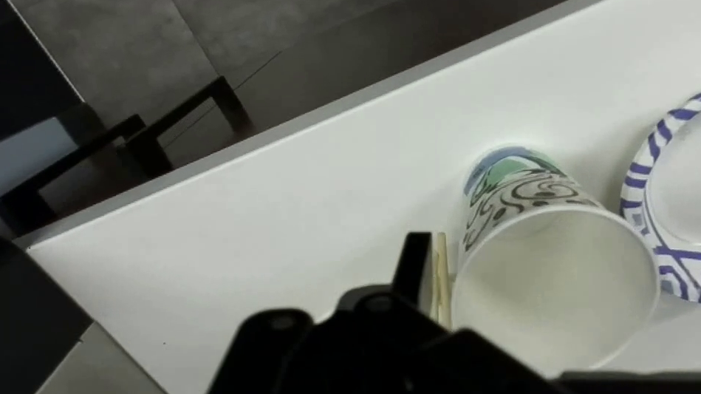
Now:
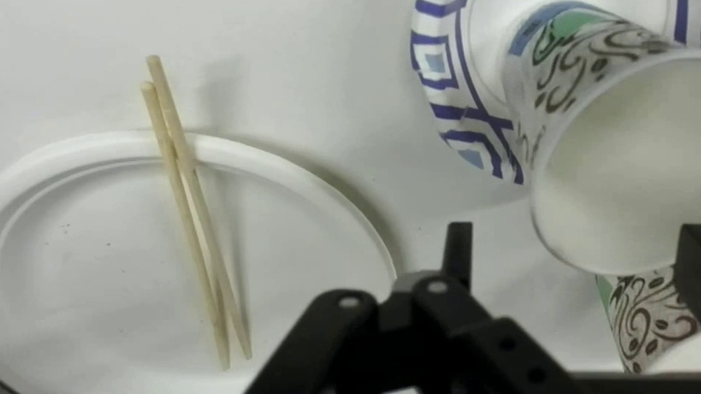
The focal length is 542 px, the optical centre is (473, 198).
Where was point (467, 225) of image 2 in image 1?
moved
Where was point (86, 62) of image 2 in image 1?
[375, 238]
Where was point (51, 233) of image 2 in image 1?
hidden
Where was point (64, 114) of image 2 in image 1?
[354, 275]
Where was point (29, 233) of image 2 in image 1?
hidden
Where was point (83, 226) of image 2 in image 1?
hidden
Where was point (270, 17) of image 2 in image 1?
hidden
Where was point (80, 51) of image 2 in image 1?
[373, 231]
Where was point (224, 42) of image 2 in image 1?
hidden
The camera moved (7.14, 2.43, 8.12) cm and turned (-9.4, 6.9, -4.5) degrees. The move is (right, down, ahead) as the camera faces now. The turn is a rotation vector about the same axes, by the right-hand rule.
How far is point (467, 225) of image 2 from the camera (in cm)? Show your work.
In image 1: it moved, so can't triangulate
Depth: about 15.6 cm
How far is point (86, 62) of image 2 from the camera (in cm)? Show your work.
In image 1: (375, 238)
Lens distortion: small
Corrected for the turn = (375, 238) rotated by (9.4, -6.9, 4.5) degrees = (306, 138)
Shift in x = 306 - 86 = 220 px
Pixels from centre = 306 - 473 = -167 px
Depth = (focal length * move right - pixels from centre * move ahead) / shift = (542 * 7.14 - (-167) * 8.12) / 220 = (3869.88 - (-1356.04)) / 220 = 5225.92 / 220 = 23.8 cm
